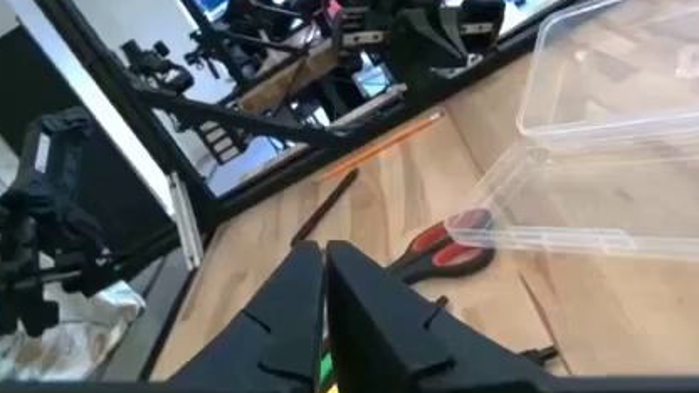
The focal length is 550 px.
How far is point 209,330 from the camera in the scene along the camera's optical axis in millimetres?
557

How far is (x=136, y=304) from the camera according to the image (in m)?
2.97

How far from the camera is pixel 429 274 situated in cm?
43.7

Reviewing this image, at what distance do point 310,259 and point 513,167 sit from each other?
43.7cm

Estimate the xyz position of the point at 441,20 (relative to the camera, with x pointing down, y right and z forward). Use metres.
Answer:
(-0.179, 0.091, 0.568)

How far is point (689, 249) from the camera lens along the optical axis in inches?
12.93

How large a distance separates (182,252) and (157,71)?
1112 mm

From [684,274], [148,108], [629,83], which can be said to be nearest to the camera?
[684,274]

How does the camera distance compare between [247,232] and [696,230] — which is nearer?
[696,230]

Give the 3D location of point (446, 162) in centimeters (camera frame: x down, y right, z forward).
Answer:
(-3.6, 9.8, 58.9)

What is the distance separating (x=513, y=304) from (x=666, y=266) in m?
0.09

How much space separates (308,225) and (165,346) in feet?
0.68

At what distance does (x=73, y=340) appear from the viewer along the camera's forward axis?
272.3 cm

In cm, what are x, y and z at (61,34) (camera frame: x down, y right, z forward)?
(-21.3, -37.8, 67.2)

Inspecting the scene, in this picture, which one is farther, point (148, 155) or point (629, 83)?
point (148, 155)

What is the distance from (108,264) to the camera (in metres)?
0.88

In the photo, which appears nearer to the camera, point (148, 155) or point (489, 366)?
point (489, 366)

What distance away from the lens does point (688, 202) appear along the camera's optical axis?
1.178 ft

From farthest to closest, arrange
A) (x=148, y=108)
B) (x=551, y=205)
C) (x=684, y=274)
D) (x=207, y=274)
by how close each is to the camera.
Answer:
(x=148, y=108) > (x=207, y=274) > (x=551, y=205) > (x=684, y=274)

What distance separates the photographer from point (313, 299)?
0.08 m

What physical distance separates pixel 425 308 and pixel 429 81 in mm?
695

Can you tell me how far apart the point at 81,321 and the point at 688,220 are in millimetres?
3001

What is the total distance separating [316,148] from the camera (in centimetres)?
79.6
